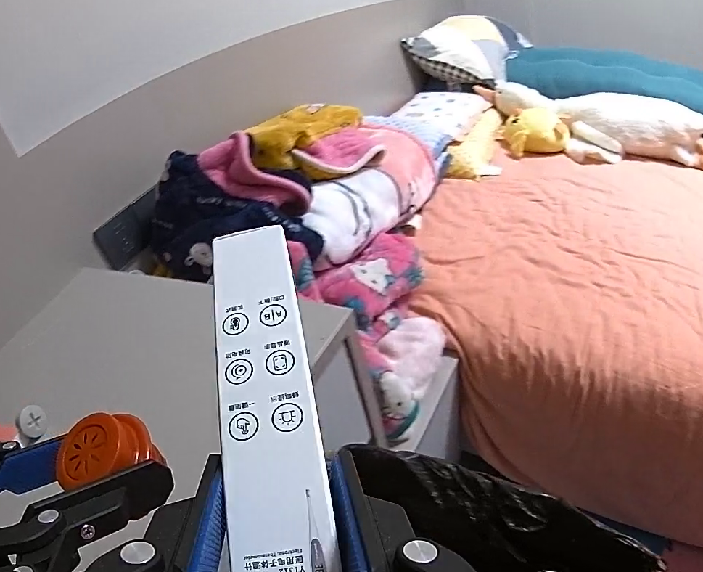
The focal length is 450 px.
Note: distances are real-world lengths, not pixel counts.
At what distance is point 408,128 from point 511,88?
57.3 cm

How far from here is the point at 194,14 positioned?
2.425ft

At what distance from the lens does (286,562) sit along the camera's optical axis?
0.083m

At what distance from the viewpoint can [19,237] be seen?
1.711 feet

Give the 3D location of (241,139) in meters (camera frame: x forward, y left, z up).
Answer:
(0.611, 0.152, 0.217)

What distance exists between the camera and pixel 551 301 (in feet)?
2.470

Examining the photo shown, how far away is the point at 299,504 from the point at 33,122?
690 mm

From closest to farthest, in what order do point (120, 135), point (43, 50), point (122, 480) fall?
point (122, 480) < point (43, 50) < point (120, 135)

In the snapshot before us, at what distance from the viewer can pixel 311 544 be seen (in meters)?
0.085

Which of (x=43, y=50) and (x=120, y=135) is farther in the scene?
(x=120, y=135)

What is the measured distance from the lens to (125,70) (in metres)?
0.635

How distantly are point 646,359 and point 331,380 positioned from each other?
0.565 meters

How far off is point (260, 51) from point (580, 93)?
3.686 feet

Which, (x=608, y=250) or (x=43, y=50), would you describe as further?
(x=608, y=250)

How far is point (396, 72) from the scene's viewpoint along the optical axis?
59.48 inches

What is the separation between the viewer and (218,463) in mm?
104

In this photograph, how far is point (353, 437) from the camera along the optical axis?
0.438m

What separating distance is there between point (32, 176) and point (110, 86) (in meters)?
0.209

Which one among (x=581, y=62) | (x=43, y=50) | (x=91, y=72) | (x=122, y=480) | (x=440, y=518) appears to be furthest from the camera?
(x=581, y=62)

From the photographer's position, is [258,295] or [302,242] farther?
[302,242]

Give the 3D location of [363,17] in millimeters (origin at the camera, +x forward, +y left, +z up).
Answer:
(1283, -76, 894)

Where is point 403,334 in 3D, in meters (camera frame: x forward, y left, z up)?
(0.717, -0.085, -0.076)

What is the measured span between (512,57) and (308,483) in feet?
6.328
